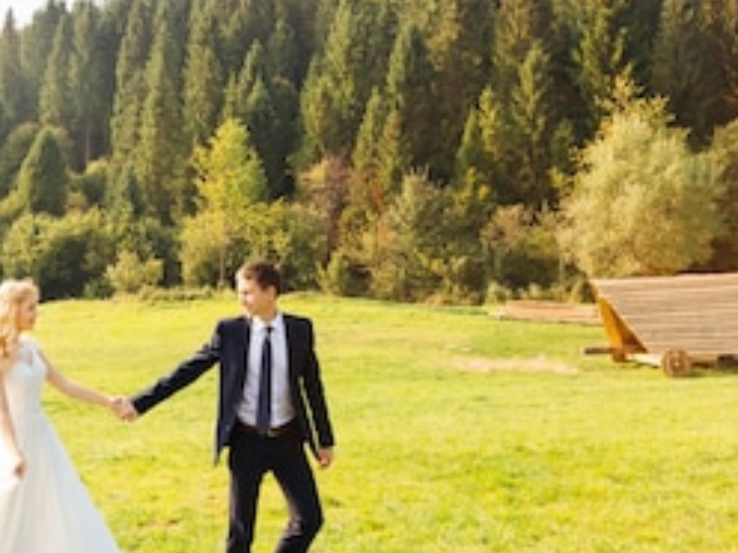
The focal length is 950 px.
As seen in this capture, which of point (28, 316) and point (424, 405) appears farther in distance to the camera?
point (424, 405)

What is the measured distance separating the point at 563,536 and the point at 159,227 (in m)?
64.4

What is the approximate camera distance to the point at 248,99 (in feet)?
253

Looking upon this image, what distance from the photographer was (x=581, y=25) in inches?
2694

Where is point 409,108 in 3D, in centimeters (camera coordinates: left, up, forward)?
(-286, 1232, 6810)

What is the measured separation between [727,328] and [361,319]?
18.6 meters

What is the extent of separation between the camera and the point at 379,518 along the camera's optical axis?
1163 cm

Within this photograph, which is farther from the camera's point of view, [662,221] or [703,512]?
[662,221]

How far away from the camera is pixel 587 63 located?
66.9m

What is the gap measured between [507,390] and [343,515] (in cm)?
1341

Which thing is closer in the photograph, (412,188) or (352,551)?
(352,551)

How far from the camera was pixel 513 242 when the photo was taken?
55939 mm

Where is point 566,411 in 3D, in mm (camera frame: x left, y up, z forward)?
(-3967, -2660, 20075)

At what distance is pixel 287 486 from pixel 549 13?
222 feet

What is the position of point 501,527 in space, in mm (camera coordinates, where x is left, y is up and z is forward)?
(-1457, -2777, 11239)

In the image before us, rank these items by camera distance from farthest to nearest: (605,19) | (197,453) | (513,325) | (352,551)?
(605,19) > (513,325) > (197,453) > (352,551)

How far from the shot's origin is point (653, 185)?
4392cm

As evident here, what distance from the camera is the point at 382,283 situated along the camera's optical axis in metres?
57.0

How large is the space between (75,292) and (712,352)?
2087 inches

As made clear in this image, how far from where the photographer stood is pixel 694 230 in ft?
146

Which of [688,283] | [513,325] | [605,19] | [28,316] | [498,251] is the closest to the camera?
[28,316]

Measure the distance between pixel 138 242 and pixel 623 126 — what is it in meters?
37.7

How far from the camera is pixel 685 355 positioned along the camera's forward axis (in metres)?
27.6
